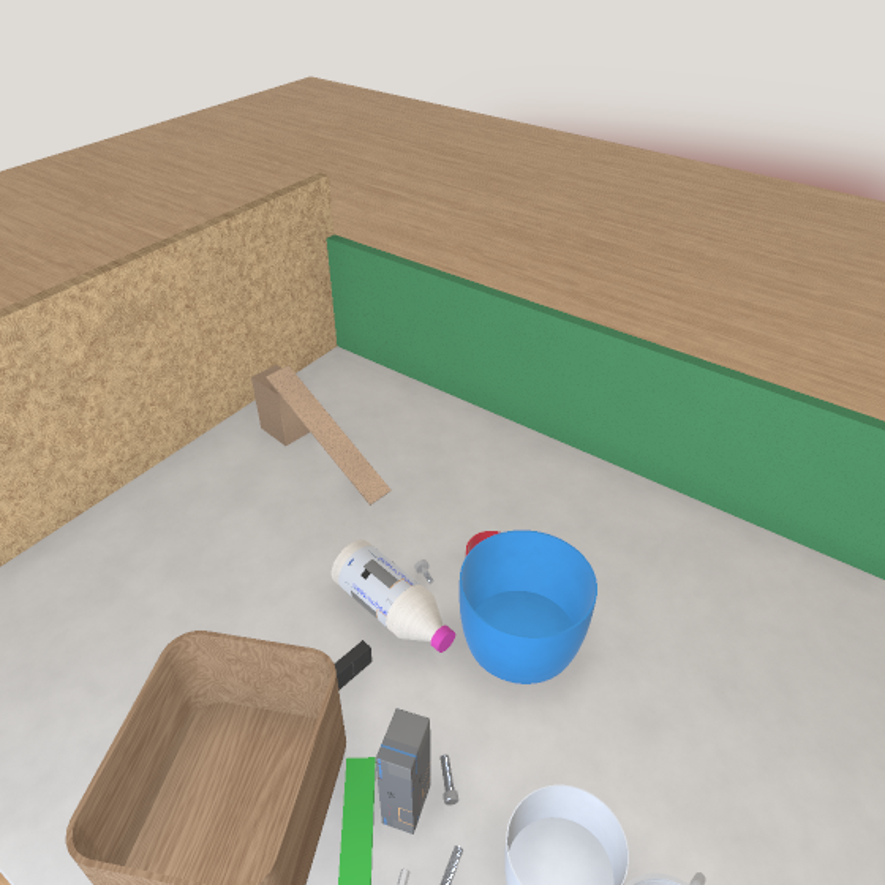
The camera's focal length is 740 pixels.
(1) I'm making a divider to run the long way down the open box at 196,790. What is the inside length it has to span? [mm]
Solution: 222 mm
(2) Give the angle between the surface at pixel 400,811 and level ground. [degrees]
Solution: 90°
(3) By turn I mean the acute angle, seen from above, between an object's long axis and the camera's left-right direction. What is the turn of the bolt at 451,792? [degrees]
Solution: 81°
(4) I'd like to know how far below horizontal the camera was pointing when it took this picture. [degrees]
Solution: 40°
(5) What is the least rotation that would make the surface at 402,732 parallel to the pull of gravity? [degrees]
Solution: 90°
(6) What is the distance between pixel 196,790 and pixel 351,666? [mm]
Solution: 205 mm
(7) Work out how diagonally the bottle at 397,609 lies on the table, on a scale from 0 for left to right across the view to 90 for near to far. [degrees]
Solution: 45°
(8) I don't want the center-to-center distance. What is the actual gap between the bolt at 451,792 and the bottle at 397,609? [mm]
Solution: 119 mm
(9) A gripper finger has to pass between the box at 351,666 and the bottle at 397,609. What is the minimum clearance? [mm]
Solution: 34 mm
